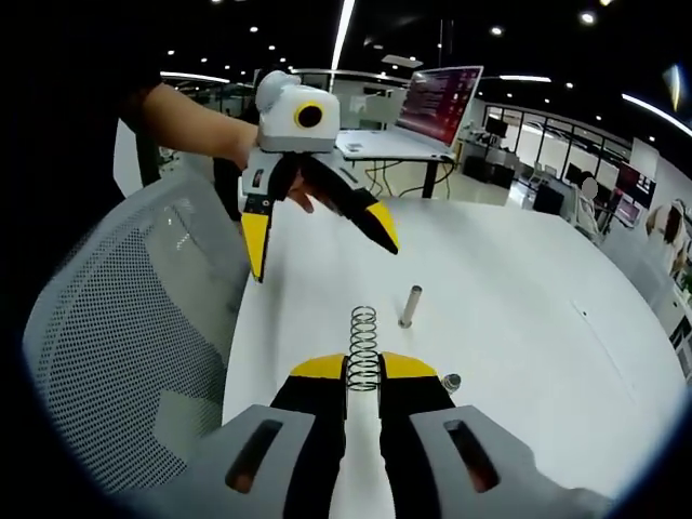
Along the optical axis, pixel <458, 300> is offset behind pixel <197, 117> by 0.099 meters.
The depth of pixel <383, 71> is 4.355 meters.
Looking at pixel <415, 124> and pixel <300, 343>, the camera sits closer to pixel <300, 343>.
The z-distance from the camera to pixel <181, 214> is 0.216 meters.
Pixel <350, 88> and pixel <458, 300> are 5.973 meters apart.
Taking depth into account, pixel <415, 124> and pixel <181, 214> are 0.612 meters apart.
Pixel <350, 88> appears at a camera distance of 4.563 meters.
